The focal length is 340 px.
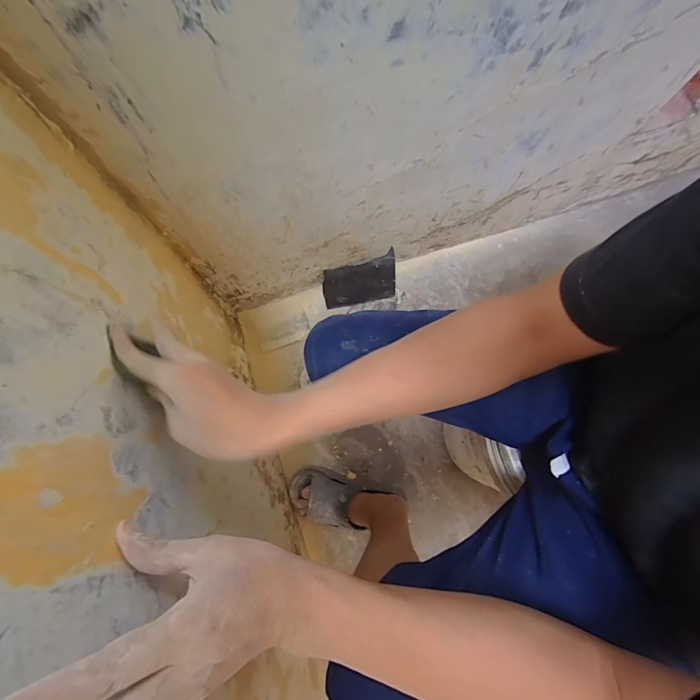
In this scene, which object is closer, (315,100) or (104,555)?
(104,555)

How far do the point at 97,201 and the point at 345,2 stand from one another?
320 millimetres

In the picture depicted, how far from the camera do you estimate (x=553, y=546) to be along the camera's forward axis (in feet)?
1.16

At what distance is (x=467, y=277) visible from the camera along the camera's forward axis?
0.95 meters

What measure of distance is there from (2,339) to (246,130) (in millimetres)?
341

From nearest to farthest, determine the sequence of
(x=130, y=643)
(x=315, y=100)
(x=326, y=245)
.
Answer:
(x=130, y=643) → (x=315, y=100) → (x=326, y=245)

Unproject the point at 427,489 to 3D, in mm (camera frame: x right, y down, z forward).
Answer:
(190, 344, 834)

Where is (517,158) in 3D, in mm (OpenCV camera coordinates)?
(327, -374, 661)

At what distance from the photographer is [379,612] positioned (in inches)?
9.82

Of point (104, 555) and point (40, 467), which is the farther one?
point (104, 555)

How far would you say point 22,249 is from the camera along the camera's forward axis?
9.42 inches

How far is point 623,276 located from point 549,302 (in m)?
0.06

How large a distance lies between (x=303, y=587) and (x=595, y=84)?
791 mm

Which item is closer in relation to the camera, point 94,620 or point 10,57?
point 94,620

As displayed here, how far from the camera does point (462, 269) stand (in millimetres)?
959

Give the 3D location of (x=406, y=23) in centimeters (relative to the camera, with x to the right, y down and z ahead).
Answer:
(5.9, -33.9, 35.2)

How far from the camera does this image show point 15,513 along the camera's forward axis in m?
0.17

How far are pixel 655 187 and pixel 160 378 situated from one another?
4.715 feet

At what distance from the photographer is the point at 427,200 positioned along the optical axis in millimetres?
696

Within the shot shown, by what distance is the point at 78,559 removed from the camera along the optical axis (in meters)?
0.20

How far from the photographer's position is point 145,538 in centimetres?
24.2

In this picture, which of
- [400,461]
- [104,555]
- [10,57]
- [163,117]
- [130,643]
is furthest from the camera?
[400,461]

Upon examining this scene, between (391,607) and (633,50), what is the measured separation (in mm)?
785
